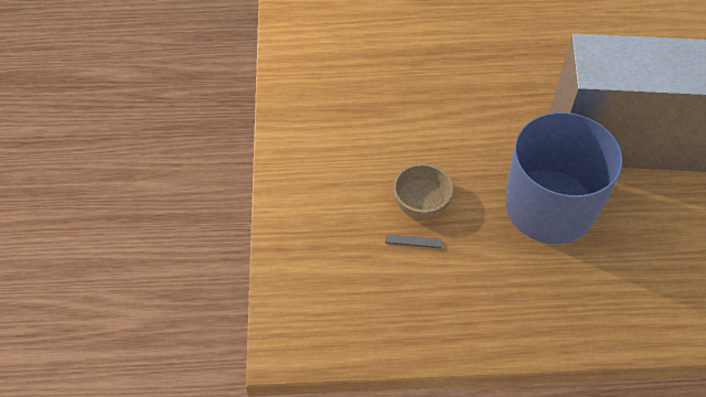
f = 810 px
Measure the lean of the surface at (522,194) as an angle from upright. About 2°
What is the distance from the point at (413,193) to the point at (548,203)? About 0.180 meters
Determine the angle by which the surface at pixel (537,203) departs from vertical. About 1°
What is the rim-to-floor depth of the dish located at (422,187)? About 0.021 meters
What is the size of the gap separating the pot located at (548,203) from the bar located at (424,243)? About 0.090 meters
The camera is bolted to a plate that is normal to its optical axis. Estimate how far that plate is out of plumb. About 56°
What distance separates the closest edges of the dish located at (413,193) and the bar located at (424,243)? About 0.025 meters
